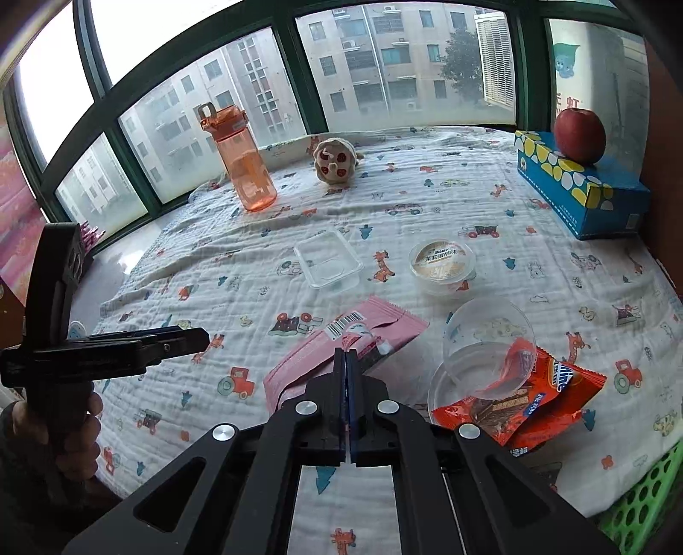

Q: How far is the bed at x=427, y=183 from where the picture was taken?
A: 0.402 m
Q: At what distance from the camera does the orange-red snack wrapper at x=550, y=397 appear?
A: 0.108 m
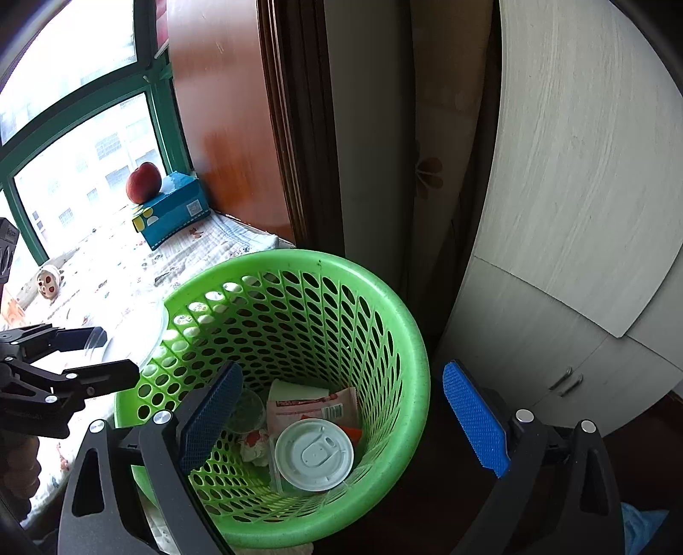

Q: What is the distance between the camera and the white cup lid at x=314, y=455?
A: 0.267 m
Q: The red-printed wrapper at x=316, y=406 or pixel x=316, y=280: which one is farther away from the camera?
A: the red-printed wrapper at x=316, y=406
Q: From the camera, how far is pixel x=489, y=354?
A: 0.558 m
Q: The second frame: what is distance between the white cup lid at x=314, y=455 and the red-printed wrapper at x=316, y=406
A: 0.070 m
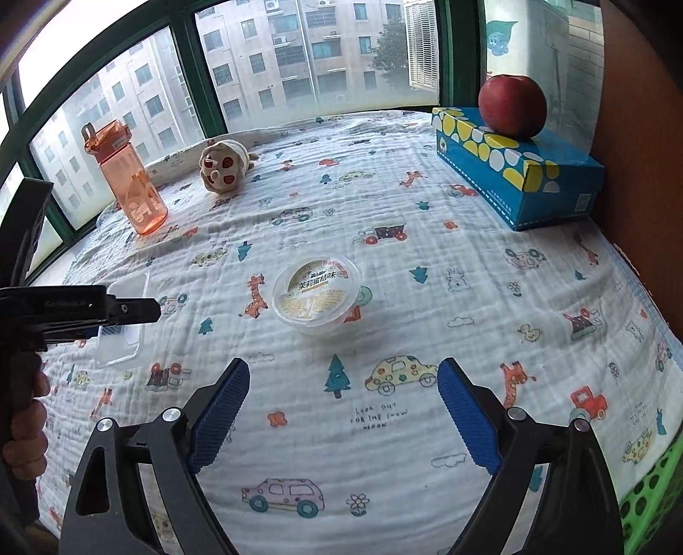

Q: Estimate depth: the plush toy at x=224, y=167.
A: 0.347 m
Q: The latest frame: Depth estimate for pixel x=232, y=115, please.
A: 0.471 m
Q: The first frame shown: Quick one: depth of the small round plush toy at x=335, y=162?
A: 0.428 m
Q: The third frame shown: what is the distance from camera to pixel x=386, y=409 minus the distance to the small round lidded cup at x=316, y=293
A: -0.031 m
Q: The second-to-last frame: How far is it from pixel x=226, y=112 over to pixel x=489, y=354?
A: 0.718 m
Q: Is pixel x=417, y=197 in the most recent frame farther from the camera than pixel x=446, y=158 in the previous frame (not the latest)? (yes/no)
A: no
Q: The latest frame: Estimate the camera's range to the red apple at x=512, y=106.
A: 0.182 m
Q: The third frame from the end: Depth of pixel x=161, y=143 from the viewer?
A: 0.570 m
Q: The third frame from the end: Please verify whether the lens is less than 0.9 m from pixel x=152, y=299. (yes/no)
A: yes
